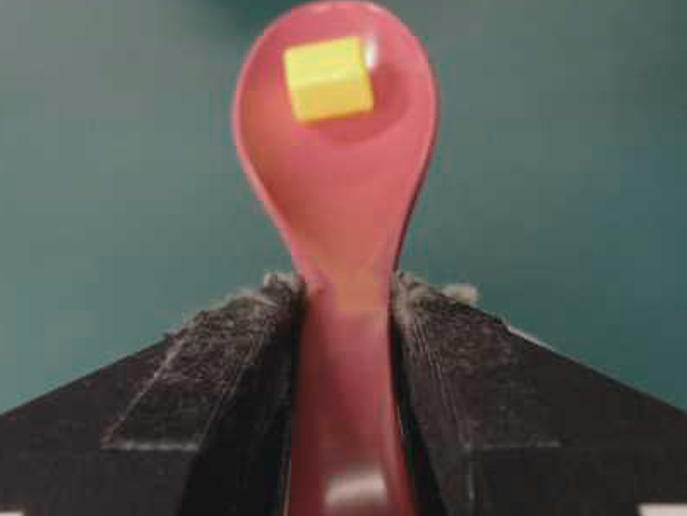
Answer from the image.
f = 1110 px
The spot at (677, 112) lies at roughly 0.47m from the camera.
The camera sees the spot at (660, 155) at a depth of 0.46m.
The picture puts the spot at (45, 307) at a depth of 0.46m.
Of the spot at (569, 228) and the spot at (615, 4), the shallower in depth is the spot at (569, 228).
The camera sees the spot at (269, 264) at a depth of 0.45m.
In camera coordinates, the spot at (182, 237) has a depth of 0.47m.
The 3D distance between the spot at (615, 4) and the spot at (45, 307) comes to 0.29m.
